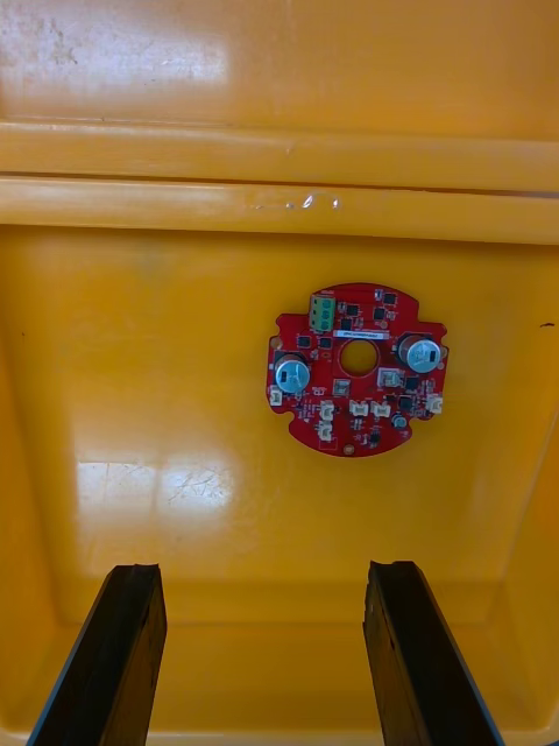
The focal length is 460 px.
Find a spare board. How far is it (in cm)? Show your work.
Location: (355, 368)
Edges: (268, 364), (444, 375)
Apparent size = sqrt((444 - 268)**2 + (375 - 364)**2) = 176 px
Physical size ~ 9.1 cm
Depth = focal length * physical size / apparent size = 460 * 9.1 / 176 = 23.8 cm
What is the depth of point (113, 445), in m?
0.26
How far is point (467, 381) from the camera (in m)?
0.25
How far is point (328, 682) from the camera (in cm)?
29.0
